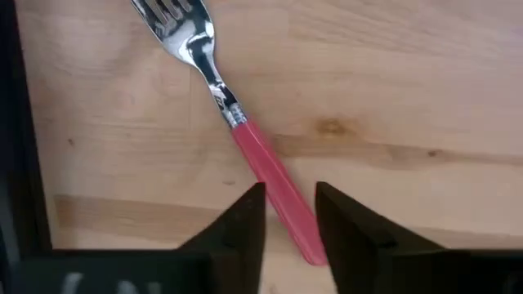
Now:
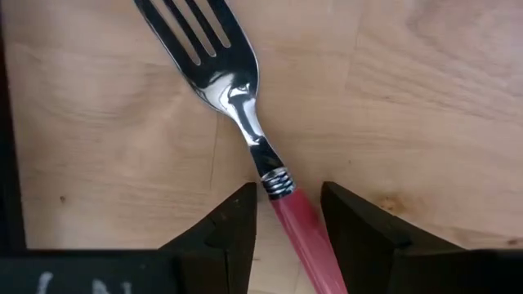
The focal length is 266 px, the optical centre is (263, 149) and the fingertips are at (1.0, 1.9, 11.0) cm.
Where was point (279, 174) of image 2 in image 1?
[235, 108]
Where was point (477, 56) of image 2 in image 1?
[385, 2]
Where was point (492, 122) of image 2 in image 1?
[405, 54]
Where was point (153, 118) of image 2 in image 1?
[140, 68]
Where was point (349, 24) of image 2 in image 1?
out of view
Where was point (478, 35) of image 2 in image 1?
out of view
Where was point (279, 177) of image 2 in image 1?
[234, 111]
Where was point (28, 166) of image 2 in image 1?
[40, 115]
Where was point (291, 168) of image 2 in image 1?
[243, 103]
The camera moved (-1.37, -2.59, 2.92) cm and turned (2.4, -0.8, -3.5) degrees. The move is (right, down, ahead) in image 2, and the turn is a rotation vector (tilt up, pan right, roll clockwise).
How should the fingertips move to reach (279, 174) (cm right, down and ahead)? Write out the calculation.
Match in image 1: (235, 108)
Lens distortion: small
Corrected for the turn = (235, 108) rotated by (-2.4, 0.8, 3.5) degrees = (241, 118)
Shift in y = 118 − 174 = -56 px
Pixels from centre = 118 − 149 = -31 px
Depth = (focal length × move down − pixels from centre × move ahead) ÷ shift = (266 × (-2.59) − (-31) × 2.92) ÷ (-56) = (-688.94 − (-90.52)) ÷ (-56) = -598.42 ÷ (-56) = 10.7 cm
Right of the camera = (x − centre x) × depth ÷ focal length = (279 − 263) × 10.7 ÷ 266 = 0.6 cm
Down from the camera = (y − centre y) × depth ÷ focal length = (174 − 149) × 10.7 ÷ 266 = 1.0 cm
Offset = (right, down, depth) − fingertips = (0.6, 1.0, 10.7) − (1.0, 1.9, 11.0) = (-0.4, -0.9, -0.3) cm
Between the fingers? yes
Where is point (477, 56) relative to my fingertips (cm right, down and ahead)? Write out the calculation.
Match in image 1: (385, 2)
Lens distortion: small
Corrected for the turn = (385, 2) rotated by (-2.4, 0.8, 3.5) degrees = (395, 23)
Shift in x = 395 − 477 = -82 px
Pixels from centre = 395 − 263 = 132 px
Depth = (focal length × move right − pixels from centre × move ahead) ÷ shift = (266 × (-1.37) − 132 × 2.92) ÷ (-82) = (-364.42 − 385.44) ÷ (-82) = -749.86 ÷ (-82) = 9.1 cm
Right of the camera ≈ 7.5 cm
Down from the camera ≈ -3.2 cm
Offset = (right, down, depth) − fingertips = (7.5, -3.2, 9.1) − (1.0, 1.9, 11.0) = (6.5, -5.1, -1.9) cm
Between the fingers? no
